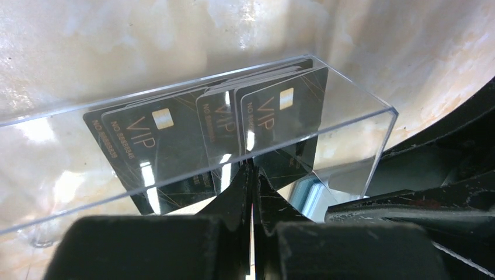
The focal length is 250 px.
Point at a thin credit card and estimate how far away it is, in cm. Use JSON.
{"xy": [281, 109], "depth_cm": 15.0}
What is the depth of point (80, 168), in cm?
13.8
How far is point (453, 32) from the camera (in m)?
0.177
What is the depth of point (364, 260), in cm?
3.0
